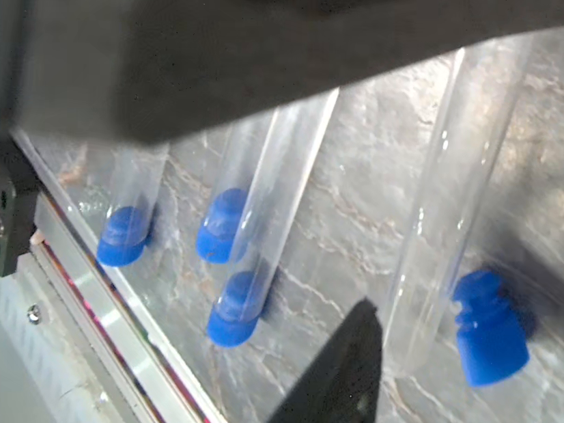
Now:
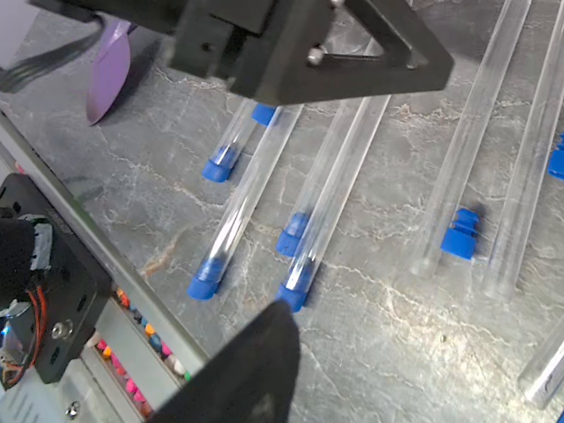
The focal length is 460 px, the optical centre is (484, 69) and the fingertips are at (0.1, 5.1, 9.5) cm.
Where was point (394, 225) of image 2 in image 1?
[391, 259]
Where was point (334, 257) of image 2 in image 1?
[296, 268]
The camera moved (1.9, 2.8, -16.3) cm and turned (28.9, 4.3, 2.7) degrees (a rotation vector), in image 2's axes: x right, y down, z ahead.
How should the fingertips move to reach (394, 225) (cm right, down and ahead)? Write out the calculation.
Same point in image 1: (391, 259)
Lens distortion: small
Without the rotation = (391, 259) rotated by (-28.9, -4.3, -2.7) degrees = (319, 665)
Parallax in y = 665 - 225 = 440 px
Pixels from centre = 665 - 69 = 596 px
Depth = (focal length * move down - pixels from centre * move ahead) / parallax = (460 * 2.8 - 596 * (-16.3)) / 440 = (1288 - (-9714.8)) / 440 = 11002.8 / 440 = 25.0 cm
Right of the camera ≈ -4.9 cm
Down from the camera ≈ 7.9 cm
Offset = (right, down, depth) - fingertips = (-4.9, 7.9, 25.0) - (0.1, 5.1, 9.5) = (-5.0, 2.8, 15.5) cm
Would closing now pinch that exact spot? no
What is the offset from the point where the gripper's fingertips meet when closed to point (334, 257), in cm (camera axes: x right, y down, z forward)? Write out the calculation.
Same point in image 1: (296, 268)
Lens distortion: small
Without the rotation = (296, 268) rotated by (-28.9, -4.3, -2.7) degrees = (163, 706)
Parallax in y = 706 - 257 = 449 px
Pixels from centre = 706 - 69 = 637 px
Depth = (focal length * move down - pixels from centre * move ahead) / parallax = (460 * 2.8 - 637 * (-16.3)) / 449 = (1288 - (-10383.1)) / 449 = 11671.1 / 449 = 26.0 cm
Right of the camera ≈ -8.6 cm
Down from the camera ≈ 10.0 cm
Offset = (right, down, depth) - fingertips = (-8.6, 10.0, 26.0) - (0.1, 5.1, 9.5) = (-8.7, 4.9, 16.5) cm
Would closing now pinch that exact spot? no
